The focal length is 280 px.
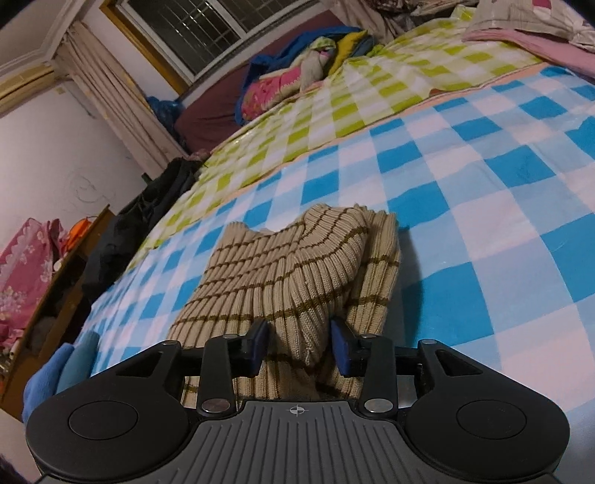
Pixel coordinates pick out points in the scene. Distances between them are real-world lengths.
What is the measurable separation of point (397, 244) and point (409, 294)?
42mm

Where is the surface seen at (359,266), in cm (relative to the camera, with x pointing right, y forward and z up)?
(3.4, 15.3, -0.5)

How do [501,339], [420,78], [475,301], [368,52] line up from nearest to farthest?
[501,339], [475,301], [420,78], [368,52]

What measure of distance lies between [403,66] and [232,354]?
26.00 inches

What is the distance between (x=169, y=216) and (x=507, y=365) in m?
0.875

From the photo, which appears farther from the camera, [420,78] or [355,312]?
[420,78]

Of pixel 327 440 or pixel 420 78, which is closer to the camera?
pixel 327 440

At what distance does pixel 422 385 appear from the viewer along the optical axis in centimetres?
7.0

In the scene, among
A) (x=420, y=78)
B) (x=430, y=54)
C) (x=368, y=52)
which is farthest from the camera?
(x=368, y=52)

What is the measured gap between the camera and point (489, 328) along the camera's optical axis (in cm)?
12.5

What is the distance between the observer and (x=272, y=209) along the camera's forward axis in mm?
394

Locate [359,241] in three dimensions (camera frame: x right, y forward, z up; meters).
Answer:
(0.034, 0.153, 0.009)

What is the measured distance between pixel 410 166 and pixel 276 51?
1811mm

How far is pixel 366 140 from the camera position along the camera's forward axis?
14.95 inches

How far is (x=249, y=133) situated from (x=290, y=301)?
100.4 centimetres

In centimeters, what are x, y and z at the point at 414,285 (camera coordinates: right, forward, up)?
(8.0, 17.9, -1.9)

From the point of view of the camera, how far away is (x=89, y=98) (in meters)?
1.669

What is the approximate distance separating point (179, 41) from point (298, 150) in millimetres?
2359

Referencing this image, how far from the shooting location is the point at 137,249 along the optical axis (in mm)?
852

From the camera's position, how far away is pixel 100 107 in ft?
5.719

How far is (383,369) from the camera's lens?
7.2cm

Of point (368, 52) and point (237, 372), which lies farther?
point (368, 52)

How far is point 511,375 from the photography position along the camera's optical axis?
0.101 metres
